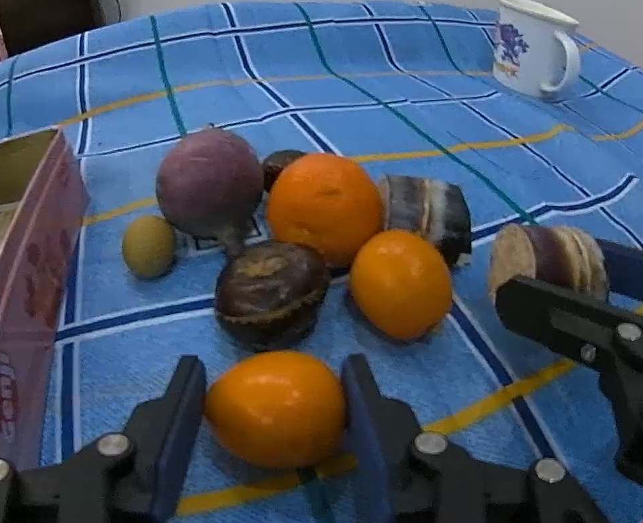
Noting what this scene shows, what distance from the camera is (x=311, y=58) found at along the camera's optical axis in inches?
14.85

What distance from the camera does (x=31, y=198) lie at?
0.468 feet

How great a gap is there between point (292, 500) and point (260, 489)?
10mm

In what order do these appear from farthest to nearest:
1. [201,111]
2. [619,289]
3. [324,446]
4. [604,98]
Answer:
[604,98], [201,111], [619,289], [324,446]

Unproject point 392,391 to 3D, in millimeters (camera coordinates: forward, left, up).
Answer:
(135, -25, -44)

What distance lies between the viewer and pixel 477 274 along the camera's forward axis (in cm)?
17.8

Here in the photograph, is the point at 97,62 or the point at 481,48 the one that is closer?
the point at 97,62

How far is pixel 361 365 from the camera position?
0.114 meters

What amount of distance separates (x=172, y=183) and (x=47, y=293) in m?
0.073

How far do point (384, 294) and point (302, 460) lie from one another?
0.063 m

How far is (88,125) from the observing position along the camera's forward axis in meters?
0.291

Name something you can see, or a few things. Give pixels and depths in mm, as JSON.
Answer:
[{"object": "open pink tin", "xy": [16, 287], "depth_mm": 120}, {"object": "small orange", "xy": [274, 419], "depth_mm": 99}, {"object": "purple round fruit", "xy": [211, 190], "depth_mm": 162}, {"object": "white mug", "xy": [536, 45], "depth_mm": 338}, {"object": "small greenish fruit", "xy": [148, 247], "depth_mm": 163}, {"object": "dark wrinkled fruit", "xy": [271, 294], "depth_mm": 137}]

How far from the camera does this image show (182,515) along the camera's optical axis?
0.101 meters

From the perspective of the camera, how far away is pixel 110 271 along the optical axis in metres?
0.174

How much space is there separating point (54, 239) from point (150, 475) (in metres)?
0.140

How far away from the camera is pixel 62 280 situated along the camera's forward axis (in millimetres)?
164

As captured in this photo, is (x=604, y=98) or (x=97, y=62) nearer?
(x=97, y=62)

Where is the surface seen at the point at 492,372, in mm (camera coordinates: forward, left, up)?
(140, -65, -41)
